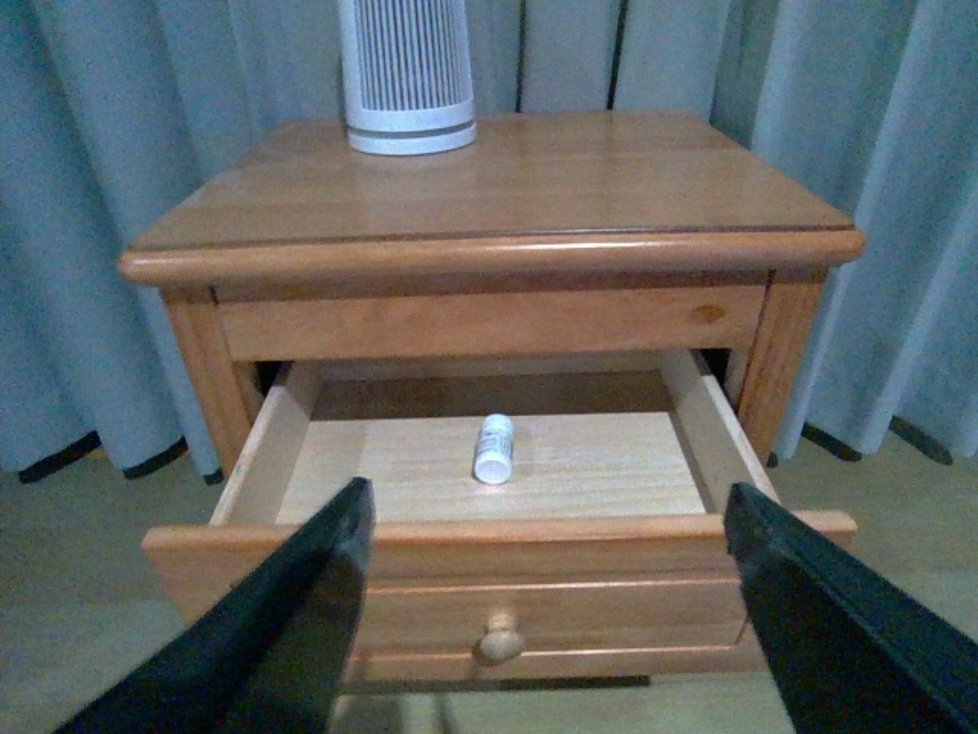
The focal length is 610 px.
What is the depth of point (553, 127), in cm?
64.9
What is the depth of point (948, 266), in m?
0.726
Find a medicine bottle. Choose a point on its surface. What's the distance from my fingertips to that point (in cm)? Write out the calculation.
Where the fingertips would meet: pixel (542, 504), depth: about 10.2 cm
Medicine bottle: pixel (494, 447), depth: about 48.5 cm
Forward = object depth - fingertip depth = 48.5 - 10.2 = 38.3 cm
Right of the fingertips: about -0.4 cm
Down from the fingertips: about 3.5 cm
Straight-line distance = sqrt(forward^2 + right^2 + down^2) = sqrt(38.3^2 + (-0.4)^2 + 3.5^2) = 38.5 cm
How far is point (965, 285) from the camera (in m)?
0.795
